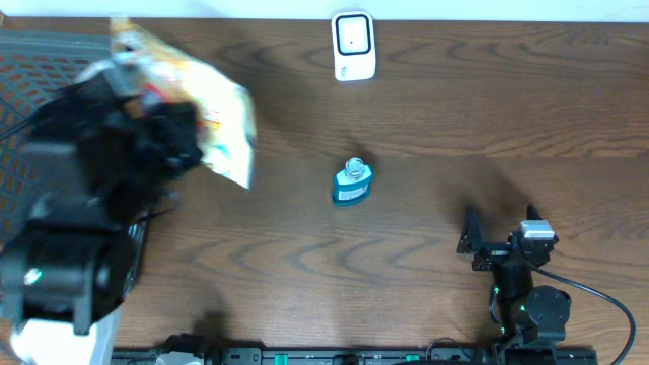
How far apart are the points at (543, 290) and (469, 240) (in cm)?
13.1
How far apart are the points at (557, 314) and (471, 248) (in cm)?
15.6
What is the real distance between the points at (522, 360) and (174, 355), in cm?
48.9
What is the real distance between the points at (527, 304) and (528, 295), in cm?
1.2
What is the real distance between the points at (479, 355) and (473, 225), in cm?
20.5
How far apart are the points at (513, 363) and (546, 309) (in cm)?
9.6
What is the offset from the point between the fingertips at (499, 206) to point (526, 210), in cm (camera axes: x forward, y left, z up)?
0.4, -4.7, -0.7
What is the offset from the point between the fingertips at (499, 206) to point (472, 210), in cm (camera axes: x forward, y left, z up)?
-1.8, 5.1, -0.6
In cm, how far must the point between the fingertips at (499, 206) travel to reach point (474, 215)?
5.8
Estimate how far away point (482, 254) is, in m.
0.703
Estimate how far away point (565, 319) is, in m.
0.588
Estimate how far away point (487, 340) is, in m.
0.732
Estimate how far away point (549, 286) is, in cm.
60.7
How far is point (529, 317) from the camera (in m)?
0.599
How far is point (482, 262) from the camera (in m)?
0.706
